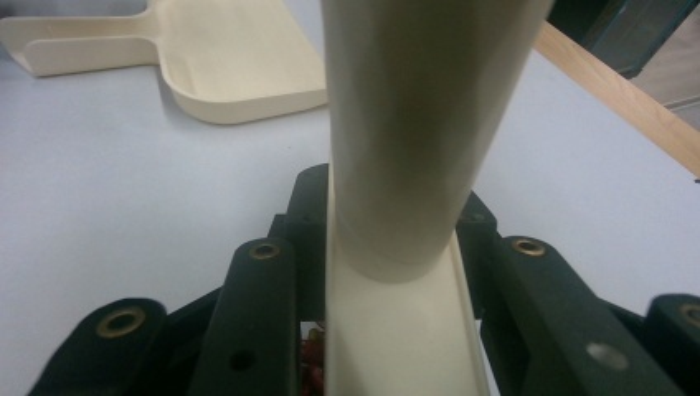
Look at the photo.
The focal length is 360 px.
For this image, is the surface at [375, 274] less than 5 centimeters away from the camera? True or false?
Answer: False.
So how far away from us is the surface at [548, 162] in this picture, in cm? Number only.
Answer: 22.7
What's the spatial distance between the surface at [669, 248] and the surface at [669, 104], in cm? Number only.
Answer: 198.6
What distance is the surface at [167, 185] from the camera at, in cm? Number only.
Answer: 17.7
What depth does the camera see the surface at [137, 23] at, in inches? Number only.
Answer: 9.1
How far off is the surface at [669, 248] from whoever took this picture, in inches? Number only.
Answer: 7.7
